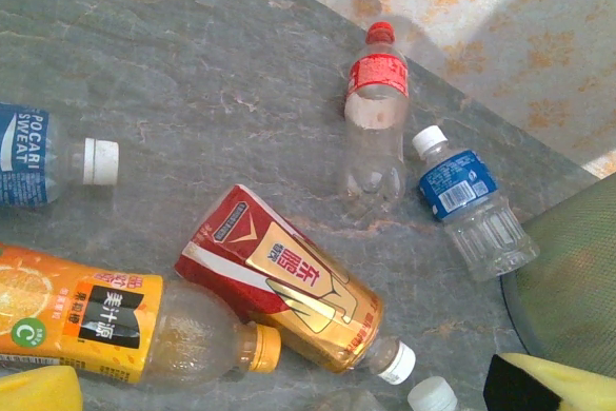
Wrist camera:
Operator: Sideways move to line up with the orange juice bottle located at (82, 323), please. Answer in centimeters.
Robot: Left 10.3 centimeters
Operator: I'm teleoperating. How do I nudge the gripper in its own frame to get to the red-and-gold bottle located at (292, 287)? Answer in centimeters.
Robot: Right 0.7 centimeters, down 7.9 centimeters, forward 15.0 centimeters
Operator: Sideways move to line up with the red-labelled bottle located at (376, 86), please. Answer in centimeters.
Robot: Right 9.1 centimeters
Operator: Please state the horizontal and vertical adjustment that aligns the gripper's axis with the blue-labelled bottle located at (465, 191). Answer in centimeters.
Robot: Right 17.2 centimeters, down 6.9 centimeters
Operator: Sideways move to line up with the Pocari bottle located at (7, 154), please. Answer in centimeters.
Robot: Left 15.8 centimeters
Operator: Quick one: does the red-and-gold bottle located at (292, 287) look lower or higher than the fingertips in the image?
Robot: Higher
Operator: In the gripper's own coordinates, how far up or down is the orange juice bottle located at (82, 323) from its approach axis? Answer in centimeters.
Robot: Down 6.8 centimeters
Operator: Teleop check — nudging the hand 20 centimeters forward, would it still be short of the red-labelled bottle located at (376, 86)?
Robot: Yes
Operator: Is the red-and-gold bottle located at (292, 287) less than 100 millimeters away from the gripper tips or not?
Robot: No
